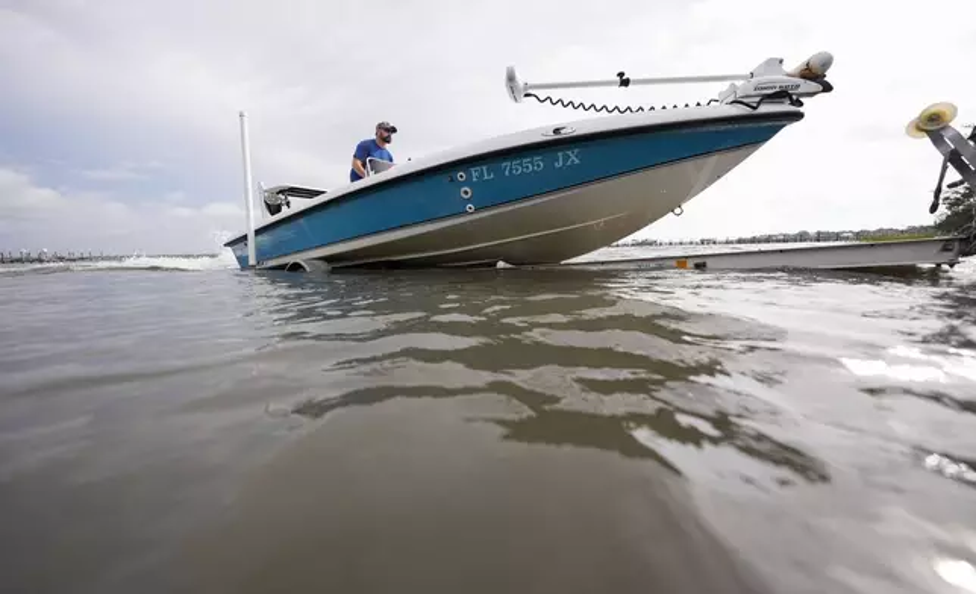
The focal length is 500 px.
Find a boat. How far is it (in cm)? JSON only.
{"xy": [529, 179], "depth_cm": 456.8}
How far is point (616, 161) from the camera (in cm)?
438.2
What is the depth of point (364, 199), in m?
5.265
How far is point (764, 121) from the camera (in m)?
4.147
